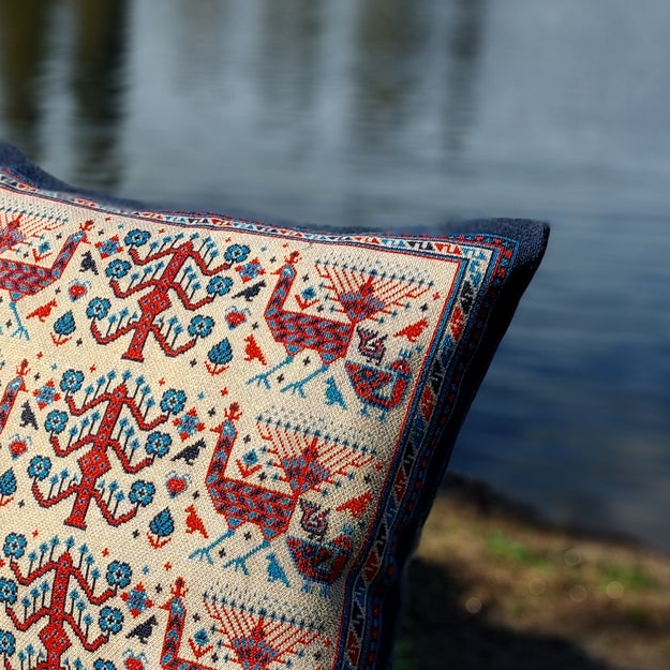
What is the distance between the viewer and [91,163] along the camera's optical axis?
1548cm

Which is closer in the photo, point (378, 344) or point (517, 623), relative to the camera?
point (378, 344)

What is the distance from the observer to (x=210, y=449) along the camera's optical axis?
2.22 metres

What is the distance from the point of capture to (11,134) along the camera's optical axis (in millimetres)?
16597

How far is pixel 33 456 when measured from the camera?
2.29m

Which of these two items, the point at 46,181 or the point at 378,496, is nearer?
the point at 378,496

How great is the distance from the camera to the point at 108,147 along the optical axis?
16361mm

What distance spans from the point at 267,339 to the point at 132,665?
0.56 m

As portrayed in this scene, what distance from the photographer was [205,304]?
2.30m

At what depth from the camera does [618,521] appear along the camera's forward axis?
339 inches

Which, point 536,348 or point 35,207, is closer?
point 35,207

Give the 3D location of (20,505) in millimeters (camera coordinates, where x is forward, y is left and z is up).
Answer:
(2278, 515, -278)

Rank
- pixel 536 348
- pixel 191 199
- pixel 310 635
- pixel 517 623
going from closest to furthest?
pixel 310 635 → pixel 517 623 → pixel 536 348 → pixel 191 199

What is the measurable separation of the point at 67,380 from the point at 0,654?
47 cm

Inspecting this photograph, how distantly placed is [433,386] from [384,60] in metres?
23.8

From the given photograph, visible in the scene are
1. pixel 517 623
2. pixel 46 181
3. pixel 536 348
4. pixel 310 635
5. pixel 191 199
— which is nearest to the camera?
pixel 310 635

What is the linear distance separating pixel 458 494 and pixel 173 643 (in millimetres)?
6197

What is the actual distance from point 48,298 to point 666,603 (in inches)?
200

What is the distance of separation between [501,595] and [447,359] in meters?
4.28

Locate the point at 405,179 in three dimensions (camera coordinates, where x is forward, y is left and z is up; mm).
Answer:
(16230, -773, 1717)

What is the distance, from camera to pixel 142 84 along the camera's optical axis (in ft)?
68.5

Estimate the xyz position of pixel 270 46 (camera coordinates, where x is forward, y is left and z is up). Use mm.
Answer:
(25943, 1179, 5109)

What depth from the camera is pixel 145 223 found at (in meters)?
2.43
